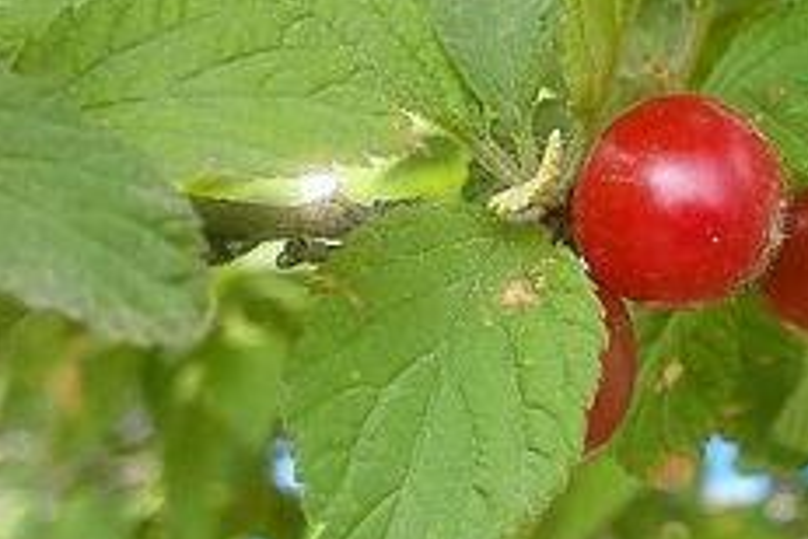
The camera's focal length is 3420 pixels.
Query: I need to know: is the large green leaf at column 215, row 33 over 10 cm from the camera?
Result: Yes
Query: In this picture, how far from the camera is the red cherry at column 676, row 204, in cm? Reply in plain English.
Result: The z-distance from the camera to the red cherry at column 676, row 204 is 20.2 cm.
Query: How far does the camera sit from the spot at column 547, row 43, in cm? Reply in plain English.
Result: From the viewpoint of this photo, the spot at column 547, row 43 is 21.3 cm away.
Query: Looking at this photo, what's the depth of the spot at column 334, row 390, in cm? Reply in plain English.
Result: The distance between the lens and the spot at column 334, row 390 is 20.4 cm.
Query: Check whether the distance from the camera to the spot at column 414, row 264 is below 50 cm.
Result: Yes
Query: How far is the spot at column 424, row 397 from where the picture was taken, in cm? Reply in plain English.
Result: From where the picture was taken, the spot at column 424, row 397 is about 20.3 cm away.
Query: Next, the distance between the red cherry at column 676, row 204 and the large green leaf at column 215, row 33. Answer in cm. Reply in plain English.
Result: The segment joining the red cherry at column 676, row 204 and the large green leaf at column 215, row 33 has a length of 2.9 cm.
